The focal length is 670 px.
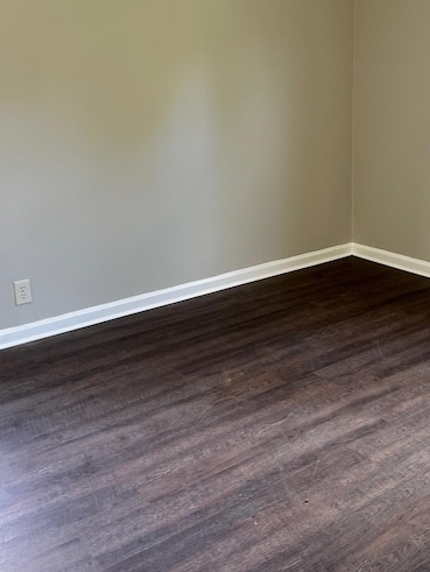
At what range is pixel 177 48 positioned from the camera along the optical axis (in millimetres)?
3726

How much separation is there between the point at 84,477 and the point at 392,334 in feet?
5.82

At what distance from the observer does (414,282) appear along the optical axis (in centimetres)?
427

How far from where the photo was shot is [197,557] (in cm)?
208

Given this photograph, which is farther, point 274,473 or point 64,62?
point 64,62

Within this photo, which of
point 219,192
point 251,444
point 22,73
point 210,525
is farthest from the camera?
point 219,192

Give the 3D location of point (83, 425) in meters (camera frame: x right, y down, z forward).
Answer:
(-0.53, 0.57, 2.85)

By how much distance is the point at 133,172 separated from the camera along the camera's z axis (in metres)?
3.77

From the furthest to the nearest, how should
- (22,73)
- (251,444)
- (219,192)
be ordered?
(219,192)
(22,73)
(251,444)

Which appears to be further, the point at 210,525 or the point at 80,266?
the point at 80,266

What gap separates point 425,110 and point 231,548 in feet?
9.90

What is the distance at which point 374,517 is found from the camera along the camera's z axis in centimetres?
218

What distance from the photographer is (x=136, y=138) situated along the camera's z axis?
372 cm

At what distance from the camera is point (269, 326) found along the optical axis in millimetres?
3704

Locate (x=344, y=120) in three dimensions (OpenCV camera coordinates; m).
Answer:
(0.90, -1.16, 4.54)

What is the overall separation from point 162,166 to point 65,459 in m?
1.84

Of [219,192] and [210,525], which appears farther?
[219,192]

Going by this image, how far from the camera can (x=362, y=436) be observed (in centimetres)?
263

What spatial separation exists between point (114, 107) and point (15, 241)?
2.89ft

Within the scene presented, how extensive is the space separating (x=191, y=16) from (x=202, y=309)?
1.70 m

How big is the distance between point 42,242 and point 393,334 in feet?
6.29

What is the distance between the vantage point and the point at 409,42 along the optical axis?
13.3 ft

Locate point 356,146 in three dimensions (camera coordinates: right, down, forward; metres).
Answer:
(1.00, -0.99, 4.61)
